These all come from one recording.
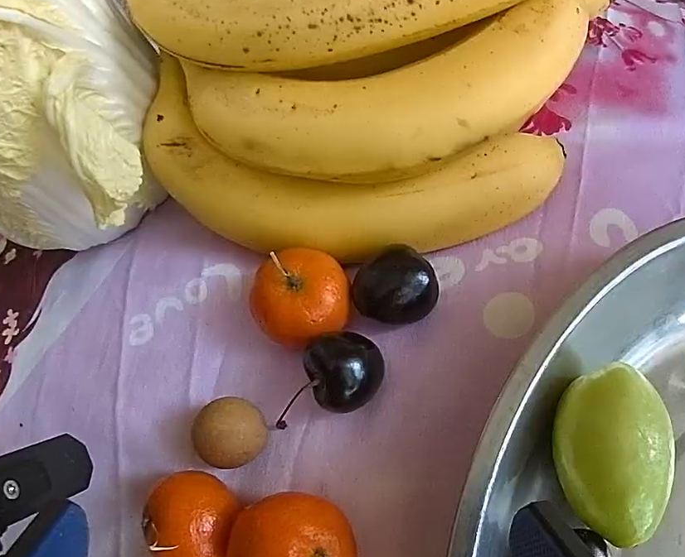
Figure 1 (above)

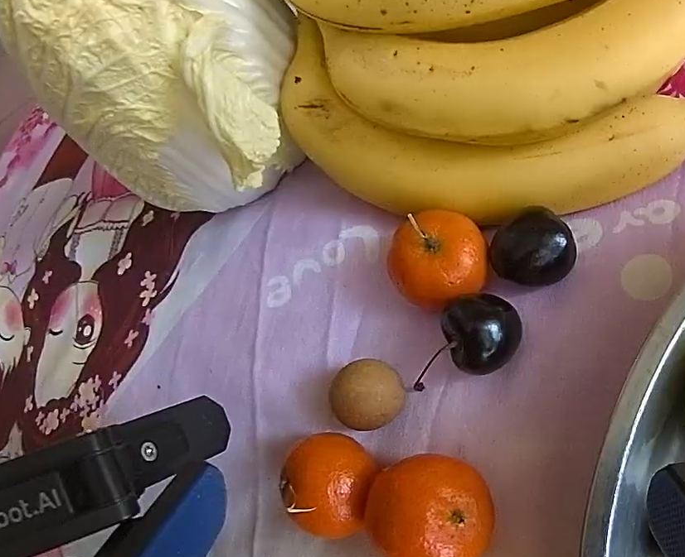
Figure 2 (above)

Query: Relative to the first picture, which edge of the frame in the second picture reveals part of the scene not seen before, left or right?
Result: left
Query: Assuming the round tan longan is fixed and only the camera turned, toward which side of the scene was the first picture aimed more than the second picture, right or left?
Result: right
